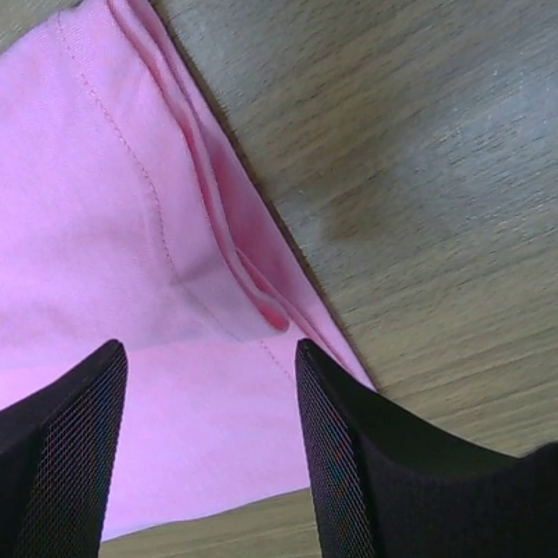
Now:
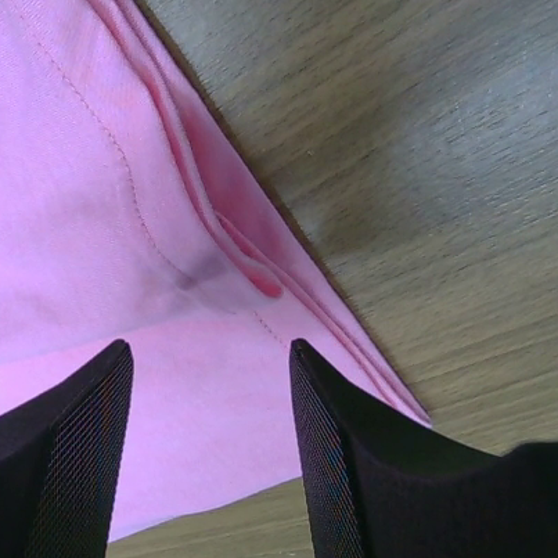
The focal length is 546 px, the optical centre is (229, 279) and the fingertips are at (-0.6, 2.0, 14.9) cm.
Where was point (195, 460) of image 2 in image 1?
[190, 471]
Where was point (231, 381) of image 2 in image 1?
[232, 400]
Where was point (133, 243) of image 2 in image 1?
[156, 270]
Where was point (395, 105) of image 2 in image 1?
[400, 129]
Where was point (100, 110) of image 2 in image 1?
[136, 146]
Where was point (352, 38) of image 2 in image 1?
[361, 67]
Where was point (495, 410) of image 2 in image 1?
[495, 419]
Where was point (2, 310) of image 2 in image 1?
[18, 319]
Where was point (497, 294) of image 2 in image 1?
[498, 307]
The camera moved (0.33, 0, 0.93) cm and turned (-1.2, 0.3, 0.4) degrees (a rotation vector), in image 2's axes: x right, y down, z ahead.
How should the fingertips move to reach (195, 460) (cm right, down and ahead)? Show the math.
Same point in image 1: (190, 471)
Lens distortion: too large to triangulate
Depth ≈ 23.2 cm
Right of the camera = (x - centre x) * depth / focal length = (195 - 229) * 23.2 / 546 = -1.4 cm
Down from the camera = (y - centre y) * depth / focal length = (460 - 279) * 23.2 / 546 = 7.7 cm
From the fingertips = (right, down, depth) - fingertips = (-1.4, 7.7, 23.2) - (-0.6, 2.0, 14.9) = (-0.8, 5.7, 8.3) cm
Between the fingers? no
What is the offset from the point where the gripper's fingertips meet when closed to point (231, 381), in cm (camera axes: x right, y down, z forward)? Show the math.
Same point in image 1: (232, 400)
Lens distortion: small
With the camera's turn undone = (232, 400) rotated by (1.2, -0.3, -0.4) degrees = (230, 388)
Disparity in y = 388 - 381 = 7 px, too small to triangulate
Depth ≈ 20.5 cm
Right of the camera = (x - centre x) * depth / focal length = (231 - 229) * 20.5 / 546 = 0.1 cm
Down from the camera = (y - centre y) * depth / focal length = (381 - 279) * 20.5 / 546 = 3.8 cm
From the fingertips = (right, down, depth) - fingertips = (0.1, 3.8, 20.5) - (-0.6, 2.0, 14.9) = (0.7, 1.8, 5.6) cm
Between the fingers? no
